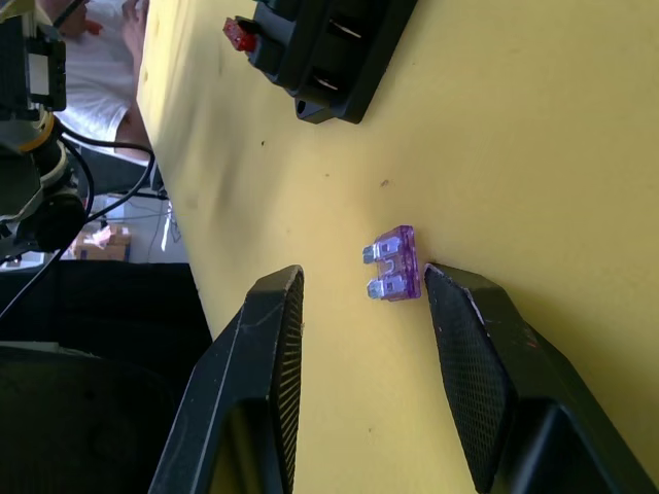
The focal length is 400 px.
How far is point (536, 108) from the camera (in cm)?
8.3
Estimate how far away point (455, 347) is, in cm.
7.7
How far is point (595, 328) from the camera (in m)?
0.072
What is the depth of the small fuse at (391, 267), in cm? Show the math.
Physical span ≈ 1.8 cm
Edge pixels: (387, 231), (396, 300)
Apparent span = √((396 − 387)² + (300 − 231)²) = 70 px
Depth = focal length × physical span ÷ apparent span = 400 × 1.8 ÷ 70 = 10.3 cm
